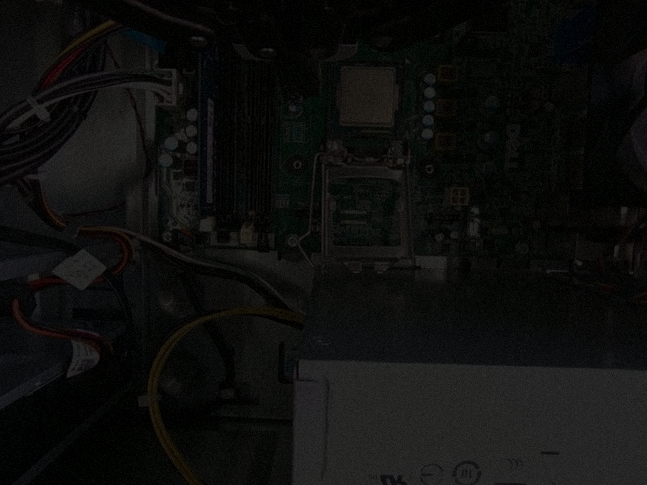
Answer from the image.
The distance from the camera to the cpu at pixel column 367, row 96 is 22.0 centimetres.
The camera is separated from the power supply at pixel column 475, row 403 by 9.3 centimetres.
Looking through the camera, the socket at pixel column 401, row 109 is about 22.2 centimetres away.
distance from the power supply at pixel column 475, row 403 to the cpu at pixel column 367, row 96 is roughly 17.3 centimetres
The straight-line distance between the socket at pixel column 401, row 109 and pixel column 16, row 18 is 23.7 centimetres.
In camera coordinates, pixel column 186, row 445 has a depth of 22.1 centimetres.
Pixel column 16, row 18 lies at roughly 23.9 centimetres from the camera.
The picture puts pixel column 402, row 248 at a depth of 20.8 centimetres.
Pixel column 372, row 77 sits 21.9 centimetres from the camera.
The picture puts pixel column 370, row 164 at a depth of 22.1 centimetres.
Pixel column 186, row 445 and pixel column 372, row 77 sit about 22.9 centimetres from each other.
